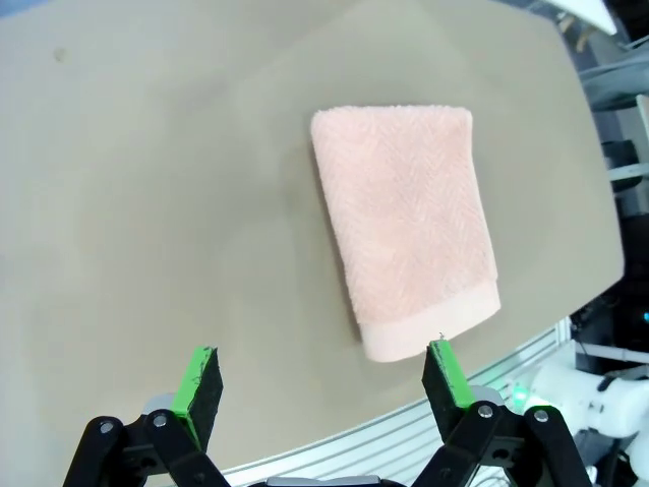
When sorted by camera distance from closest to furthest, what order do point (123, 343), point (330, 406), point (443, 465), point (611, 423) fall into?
point (443, 465), point (123, 343), point (330, 406), point (611, 423)

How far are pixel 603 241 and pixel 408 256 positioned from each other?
543mm

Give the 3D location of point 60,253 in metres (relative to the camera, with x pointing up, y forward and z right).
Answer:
(-0.009, 0.300, -0.261)

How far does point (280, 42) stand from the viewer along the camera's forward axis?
0.397 m

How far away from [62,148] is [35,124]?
0.051 metres

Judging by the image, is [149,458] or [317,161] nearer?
[149,458]

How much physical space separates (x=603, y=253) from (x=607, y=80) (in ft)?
4.423

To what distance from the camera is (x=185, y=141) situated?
353mm

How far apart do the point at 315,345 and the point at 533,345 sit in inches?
22.01

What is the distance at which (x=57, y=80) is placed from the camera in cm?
30.4

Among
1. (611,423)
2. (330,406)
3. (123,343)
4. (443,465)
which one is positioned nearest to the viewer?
(443,465)

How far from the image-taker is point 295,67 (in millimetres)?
401

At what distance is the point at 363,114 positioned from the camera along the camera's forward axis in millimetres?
352

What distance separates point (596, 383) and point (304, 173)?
2.162 feet

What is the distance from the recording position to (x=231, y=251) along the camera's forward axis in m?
0.360

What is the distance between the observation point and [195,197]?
35.2 centimetres

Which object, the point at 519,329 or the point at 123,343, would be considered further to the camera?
the point at 519,329

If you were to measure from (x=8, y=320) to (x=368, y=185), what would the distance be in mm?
396

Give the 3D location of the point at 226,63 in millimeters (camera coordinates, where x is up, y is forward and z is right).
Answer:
(203, 373, -110)

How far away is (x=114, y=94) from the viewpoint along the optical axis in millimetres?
328

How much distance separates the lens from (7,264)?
10.87 inches

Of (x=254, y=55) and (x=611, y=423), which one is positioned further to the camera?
(x=611, y=423)

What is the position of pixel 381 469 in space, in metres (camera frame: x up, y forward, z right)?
(-0.389, 0.549, 0.099)
